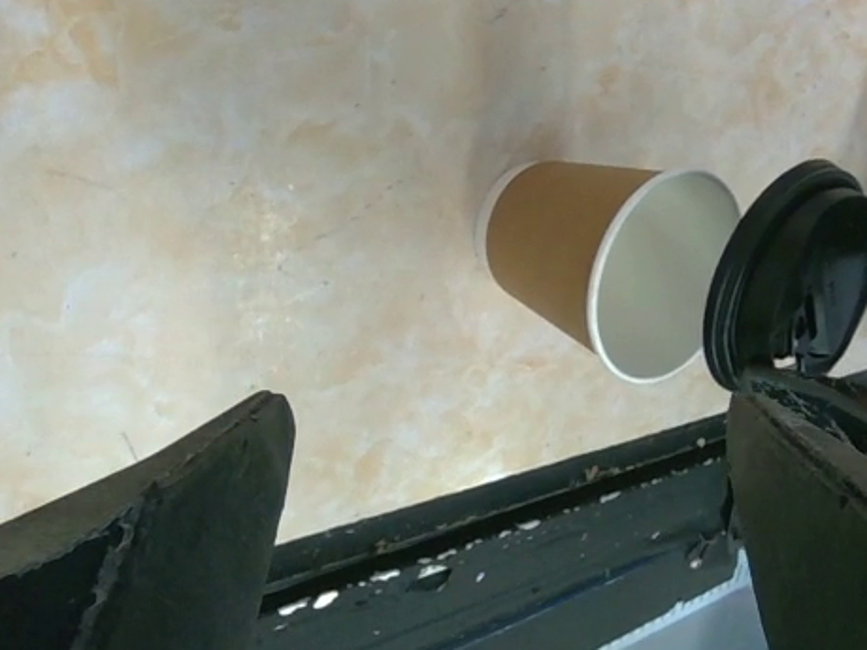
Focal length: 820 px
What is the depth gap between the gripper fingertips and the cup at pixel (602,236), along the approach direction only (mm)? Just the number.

129

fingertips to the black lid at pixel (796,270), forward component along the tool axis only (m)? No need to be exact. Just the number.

0.10

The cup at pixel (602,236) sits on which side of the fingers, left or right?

right

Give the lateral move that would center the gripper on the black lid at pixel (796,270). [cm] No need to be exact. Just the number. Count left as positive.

-10

